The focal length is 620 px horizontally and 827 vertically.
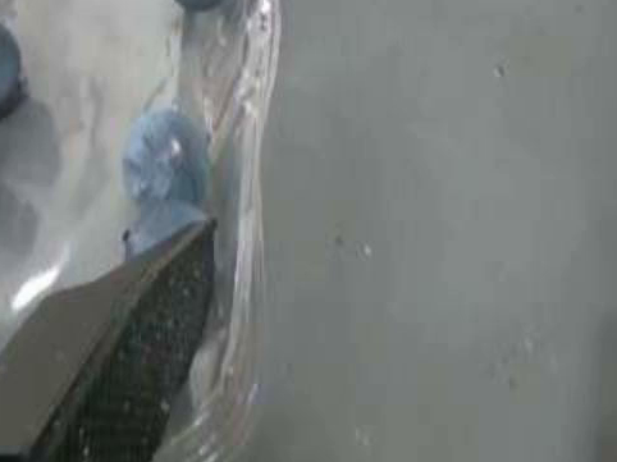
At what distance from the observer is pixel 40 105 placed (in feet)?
0.61

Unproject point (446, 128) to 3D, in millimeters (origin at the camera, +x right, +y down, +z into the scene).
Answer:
(41, -22, 179)

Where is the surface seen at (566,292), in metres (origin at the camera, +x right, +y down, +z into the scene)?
(0.065, 0.012, 0.149)

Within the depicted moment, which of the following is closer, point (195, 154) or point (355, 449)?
point (355, 449)

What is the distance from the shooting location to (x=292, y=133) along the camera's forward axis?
0.589 feet

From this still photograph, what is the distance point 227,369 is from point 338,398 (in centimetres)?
2.5

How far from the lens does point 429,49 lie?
0.648ft

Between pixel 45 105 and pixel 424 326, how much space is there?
0.12m

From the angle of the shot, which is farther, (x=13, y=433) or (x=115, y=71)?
(x=115, y=71)

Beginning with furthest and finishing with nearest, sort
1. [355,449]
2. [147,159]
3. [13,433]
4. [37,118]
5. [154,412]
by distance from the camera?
1. [37,118]
2. [147,159]
3. [355,449]
4. [154,412]
5. [13,433]

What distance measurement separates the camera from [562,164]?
0.561 feet

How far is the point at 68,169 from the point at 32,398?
0.332 feet

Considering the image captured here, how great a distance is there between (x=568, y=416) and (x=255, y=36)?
0.13 meters

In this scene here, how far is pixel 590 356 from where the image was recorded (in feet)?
0.46

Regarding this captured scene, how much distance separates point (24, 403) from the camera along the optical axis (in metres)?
0.08

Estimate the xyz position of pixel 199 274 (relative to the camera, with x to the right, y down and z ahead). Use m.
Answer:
(-0.019, 0.006, 0.119)

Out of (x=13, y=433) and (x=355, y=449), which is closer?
(x=13, y=433)

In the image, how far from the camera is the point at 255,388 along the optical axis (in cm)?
14.1

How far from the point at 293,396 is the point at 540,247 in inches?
2.76

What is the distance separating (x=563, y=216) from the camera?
16.1cm

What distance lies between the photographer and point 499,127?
17.9cm

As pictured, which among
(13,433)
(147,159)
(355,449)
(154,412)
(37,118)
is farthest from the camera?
(37,118)
